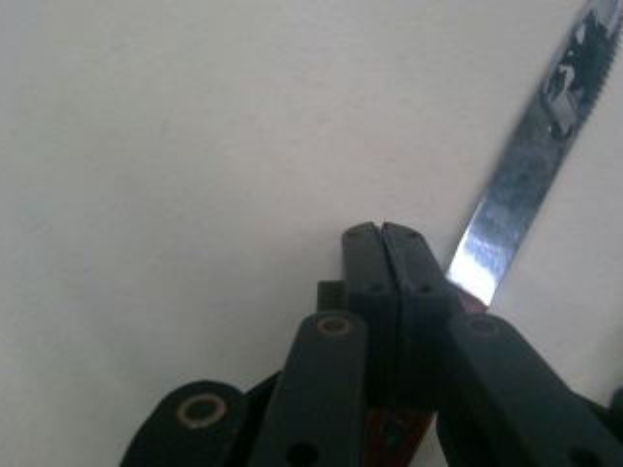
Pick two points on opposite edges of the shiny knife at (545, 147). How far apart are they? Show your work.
Real span ≈ 1.4 cm
Endpoints: (514, 132), (563, 157)
Apparent span = √((563 - 514)² + (157 - 132)²) = 55 px
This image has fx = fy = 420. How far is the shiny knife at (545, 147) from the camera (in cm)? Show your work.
Distance from the camera = focal length × real span / apparent span = 420 × 1.4 / 55 = 10.7 cm
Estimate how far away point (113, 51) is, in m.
0.130
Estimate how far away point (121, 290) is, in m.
0.118
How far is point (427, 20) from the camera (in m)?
0.124
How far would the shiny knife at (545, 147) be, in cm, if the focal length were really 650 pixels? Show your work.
Distance from the camera = focal length × real span / apparent span = 650 × 1.4 / 55 = 16.5 cm
